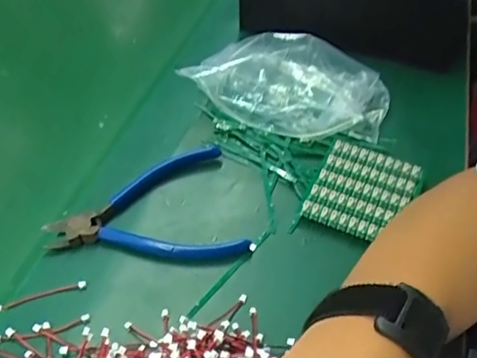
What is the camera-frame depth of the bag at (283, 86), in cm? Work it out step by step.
Edge pixels: (176, 70), (382, 121)
True span across the view ~ 18.8 cm
Span in the image = sqrt((382 - 176)**2 + (121 - 70)**2) = 212 px
Focal length ~ 520 px
Depth = focal length * true span / span in the image = 520 * 18.8 / 212 = 46.1 cm
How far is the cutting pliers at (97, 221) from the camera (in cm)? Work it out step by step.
Edge pixels: (42, 228), (255, 246)
True span across the view ~ 16.1 cm
Span in the image = sqrt((255 - 42)**2 + (246 - 228)**2) = 214 px
Depth = focal length * true span / span in the image = 520 * 16.1 / 214 = 39.1 cm
